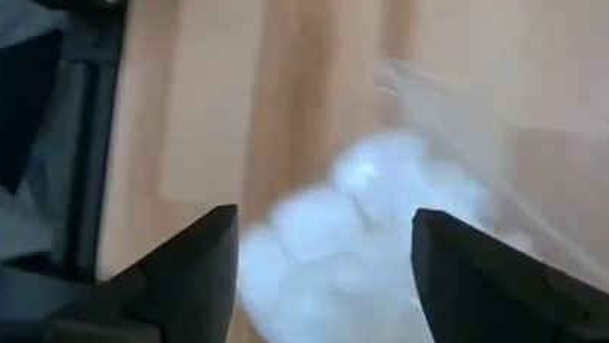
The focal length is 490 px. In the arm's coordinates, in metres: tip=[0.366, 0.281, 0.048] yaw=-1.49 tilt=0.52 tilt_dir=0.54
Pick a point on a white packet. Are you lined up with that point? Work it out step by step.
White packet: pixel (355, 255)
Spot straight below the gripper: (347, 213)
Offset right in the picture ≈ 0.002 m
Offset up in the picture ≈ -0.013 m
Picture right, in the arm's axes = (cos(yaw), sin(yaw)) = (cos(-1.49), sin(-1.49)) = (0.081, -0.997)
Picture up, in the arm's axes = (-sin(yaw), cos(yaw)) = (0.997, 0.081)
Move = offset right × picture right + offset up × picture up = 0.002 × (0.081, -0.997) + (-0.013) × (0.997, 0.081) = (-0.013, -0.003) m
New position = tip + move = (0.366, 0.281) + (-0.013, -0.003) = (0.353, 0.278) m
Length of the move = √((-0.013)² + (-0.003)²) = 0.013 m
Lined up (within 0.02 m)? 0.013 < 0.02, so yes
